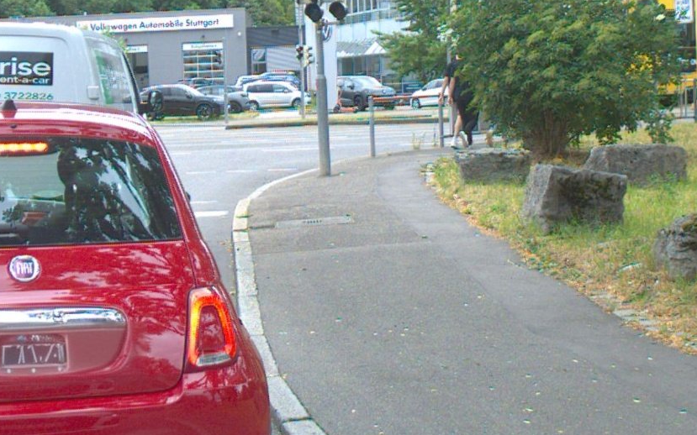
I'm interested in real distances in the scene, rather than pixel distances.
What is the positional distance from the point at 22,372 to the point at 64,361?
0.46 feet

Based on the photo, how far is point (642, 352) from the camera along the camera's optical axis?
7.47 meters

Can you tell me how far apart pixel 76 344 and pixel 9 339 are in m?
0.21

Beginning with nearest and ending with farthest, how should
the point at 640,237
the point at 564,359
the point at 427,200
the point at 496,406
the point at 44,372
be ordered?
the point at 44,372
the point at 496,406
the point at 564,359
the point at 640,237
the point at 427,200

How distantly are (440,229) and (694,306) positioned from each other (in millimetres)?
4182

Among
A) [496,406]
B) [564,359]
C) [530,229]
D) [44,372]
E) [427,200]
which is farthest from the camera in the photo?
[427,200]

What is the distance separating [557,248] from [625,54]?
26.1 ft

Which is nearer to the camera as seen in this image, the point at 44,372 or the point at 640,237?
the point at 44,372

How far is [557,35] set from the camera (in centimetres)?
1805

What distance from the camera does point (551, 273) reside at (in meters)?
9.98

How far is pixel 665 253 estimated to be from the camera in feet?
31.8

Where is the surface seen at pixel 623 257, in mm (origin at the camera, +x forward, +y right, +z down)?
(9953, 1953, 265)

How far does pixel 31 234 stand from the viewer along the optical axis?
19.2ft

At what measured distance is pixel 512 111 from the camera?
18.7m

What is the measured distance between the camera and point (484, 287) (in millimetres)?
9522

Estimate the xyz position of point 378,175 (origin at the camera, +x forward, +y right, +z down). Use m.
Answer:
(18.74, 0.40, -0.56)

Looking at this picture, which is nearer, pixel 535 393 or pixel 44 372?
pixel 44 372

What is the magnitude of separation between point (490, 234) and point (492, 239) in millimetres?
368

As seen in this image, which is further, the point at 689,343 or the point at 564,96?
the point at 564,96

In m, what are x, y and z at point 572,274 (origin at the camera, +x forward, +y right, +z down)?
(9.89, 1.58, 0.37)

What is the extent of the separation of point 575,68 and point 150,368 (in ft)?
47.7

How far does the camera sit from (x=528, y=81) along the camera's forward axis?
58.6 ft

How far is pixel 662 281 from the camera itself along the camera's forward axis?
926 cm
